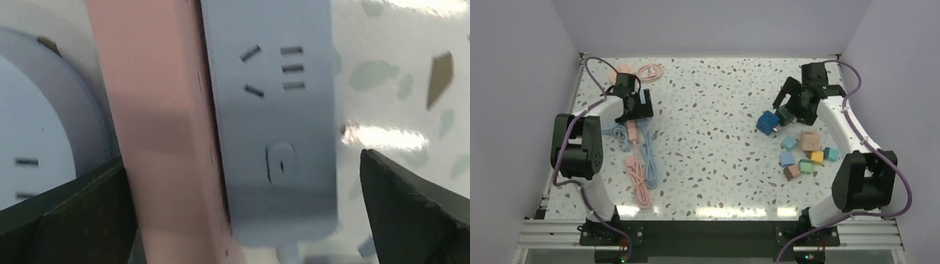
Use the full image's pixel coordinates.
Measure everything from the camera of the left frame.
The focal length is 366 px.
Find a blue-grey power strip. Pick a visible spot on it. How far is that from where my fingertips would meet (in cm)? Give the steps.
Where the fingertips would meet: at (253, 156), depth ≈ 14.8 cm
Blue-grey power strip: at (264, 47), depth ≈ 12.6 cm
Forward = object depth − fingertip depth = 12.6 − 14.8 = -2.2 cm
Right of the fingertips ≈ 0.5 cm
Down from the fingertips ≈ -4.1 cm
Distance = √(forward² + right² + down²) = √((-2.2)² + 0.5² + (-4.1)²) = 4.7 cm
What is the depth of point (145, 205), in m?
0.121
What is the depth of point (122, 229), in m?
0.120
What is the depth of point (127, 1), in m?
0.103
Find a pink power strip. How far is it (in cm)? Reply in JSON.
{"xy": [147, 84], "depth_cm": 11.0}
